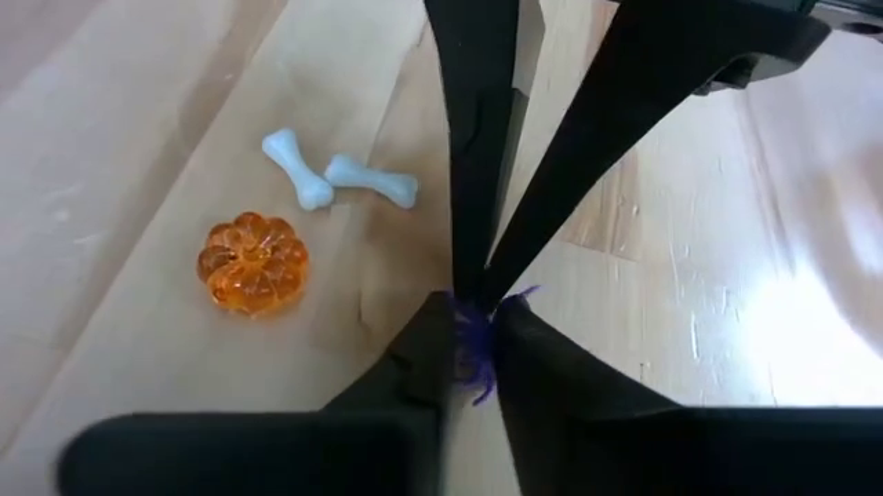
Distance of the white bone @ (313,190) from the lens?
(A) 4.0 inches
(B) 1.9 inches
A
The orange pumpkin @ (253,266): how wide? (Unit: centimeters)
2.0 centimeters
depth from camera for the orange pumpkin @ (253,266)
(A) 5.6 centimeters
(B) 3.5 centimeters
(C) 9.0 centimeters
C
